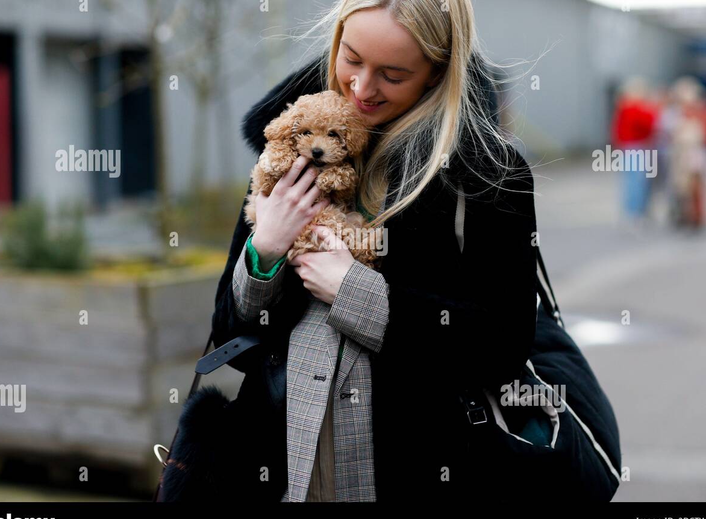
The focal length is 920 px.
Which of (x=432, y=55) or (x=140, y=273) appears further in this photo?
(x=140, y=273)

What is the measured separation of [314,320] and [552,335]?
0.68 metres

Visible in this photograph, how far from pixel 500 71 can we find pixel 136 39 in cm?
1491

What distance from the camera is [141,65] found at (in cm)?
1648

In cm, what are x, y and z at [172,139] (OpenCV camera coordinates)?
(-352, -234, 1795)

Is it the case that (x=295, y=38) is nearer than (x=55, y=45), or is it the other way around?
(x=295, y=38)

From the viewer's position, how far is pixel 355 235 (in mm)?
2120

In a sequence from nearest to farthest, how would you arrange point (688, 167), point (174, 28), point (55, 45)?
point (174, 28) < point (688, 167) < point (55, 45)

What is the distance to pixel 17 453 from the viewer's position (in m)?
4.78

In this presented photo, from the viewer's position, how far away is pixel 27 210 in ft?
19.2

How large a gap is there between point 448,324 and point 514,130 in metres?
1.07

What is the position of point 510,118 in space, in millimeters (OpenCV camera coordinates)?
(528, -472, 3085)

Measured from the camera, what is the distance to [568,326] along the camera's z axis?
806 cm

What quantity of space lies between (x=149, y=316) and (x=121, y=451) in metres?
0.69

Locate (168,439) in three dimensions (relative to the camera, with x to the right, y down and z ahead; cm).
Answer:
(-91, 88, 451)

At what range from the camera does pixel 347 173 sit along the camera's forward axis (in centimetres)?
212

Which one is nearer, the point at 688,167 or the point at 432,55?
the point at 432,55

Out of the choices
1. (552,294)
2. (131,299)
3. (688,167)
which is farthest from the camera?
(688,167)

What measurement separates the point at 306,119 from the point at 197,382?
2.34 ft

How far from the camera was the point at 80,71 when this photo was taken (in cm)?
1673

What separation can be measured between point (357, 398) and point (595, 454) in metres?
0.61

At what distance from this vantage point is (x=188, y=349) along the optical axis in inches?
183

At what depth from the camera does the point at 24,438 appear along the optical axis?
4.72 metres
